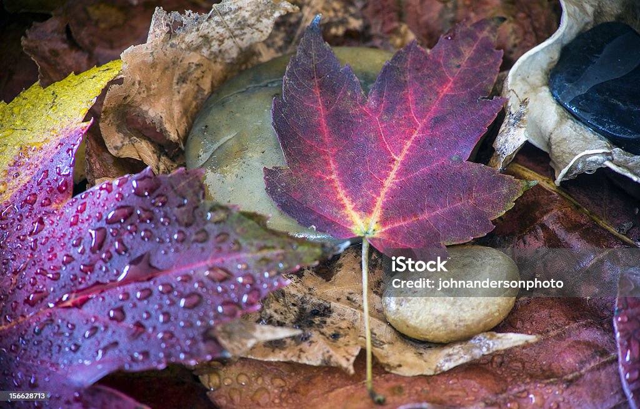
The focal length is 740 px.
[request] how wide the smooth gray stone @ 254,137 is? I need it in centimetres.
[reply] Looks like 5.2 centimetres.
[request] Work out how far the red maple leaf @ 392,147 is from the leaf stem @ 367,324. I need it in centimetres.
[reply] Close to 4.6 centimetres.
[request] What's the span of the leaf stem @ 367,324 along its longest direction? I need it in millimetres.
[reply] Roughly 38 millimetres.
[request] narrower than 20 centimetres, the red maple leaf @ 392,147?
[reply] yes
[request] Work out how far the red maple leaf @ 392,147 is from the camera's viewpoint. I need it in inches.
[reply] It's 7.5 inches away.
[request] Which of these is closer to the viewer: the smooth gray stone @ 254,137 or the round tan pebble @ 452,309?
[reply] The round tan pebble is nearer the lens.
